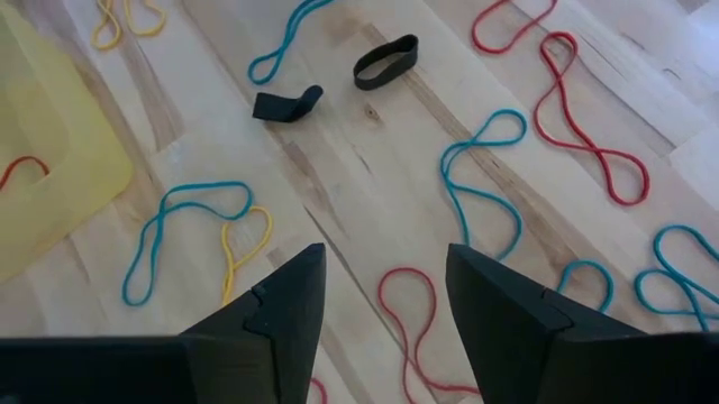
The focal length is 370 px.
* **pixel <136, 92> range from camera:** 326 mm
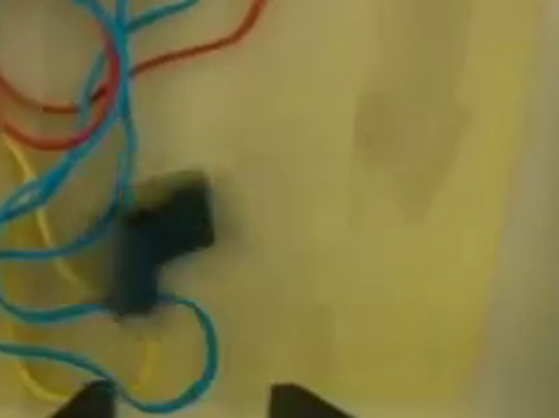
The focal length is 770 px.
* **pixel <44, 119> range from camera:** 184 mm
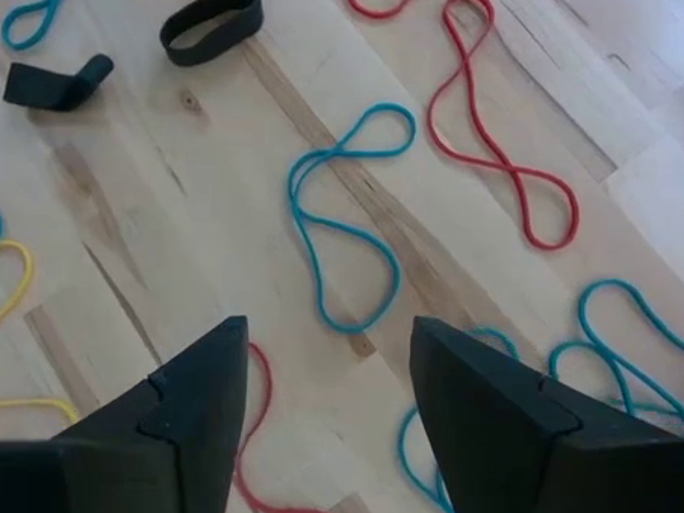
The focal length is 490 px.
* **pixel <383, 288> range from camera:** 235 mm
